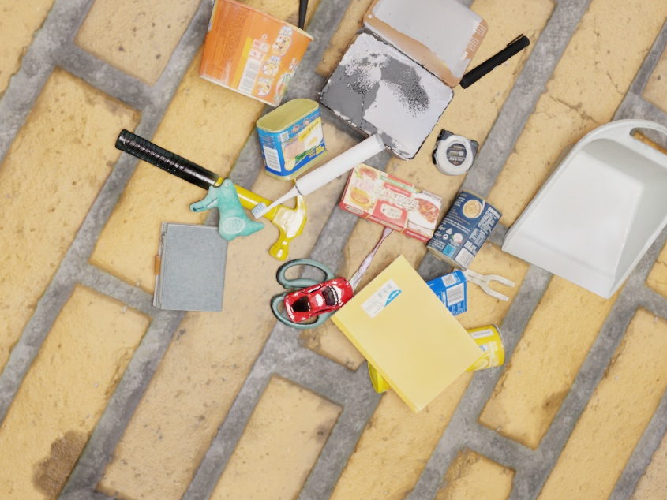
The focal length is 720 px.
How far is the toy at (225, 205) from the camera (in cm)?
106.4
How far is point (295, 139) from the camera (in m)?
1.030
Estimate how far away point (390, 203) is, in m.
1.117
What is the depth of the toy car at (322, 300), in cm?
110.6
